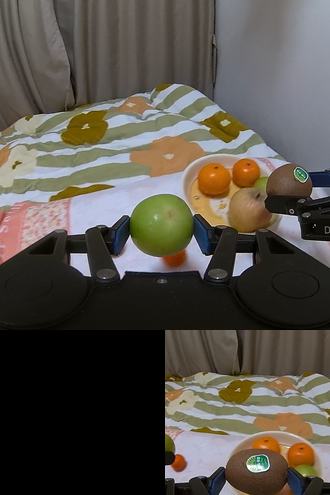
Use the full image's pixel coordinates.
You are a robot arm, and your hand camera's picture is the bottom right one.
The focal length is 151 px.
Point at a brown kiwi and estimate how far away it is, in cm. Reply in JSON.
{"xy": [257, 474], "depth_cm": 11.7}
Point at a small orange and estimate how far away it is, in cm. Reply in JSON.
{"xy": [178, 462], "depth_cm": 31.3}
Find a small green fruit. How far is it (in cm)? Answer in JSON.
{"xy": [306, 470], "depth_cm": 23.7}
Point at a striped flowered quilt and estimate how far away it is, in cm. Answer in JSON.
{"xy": [237, 405], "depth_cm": 89.5}
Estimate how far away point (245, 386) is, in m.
0.979
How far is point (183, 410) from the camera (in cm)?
87.6
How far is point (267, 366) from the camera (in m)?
1.263
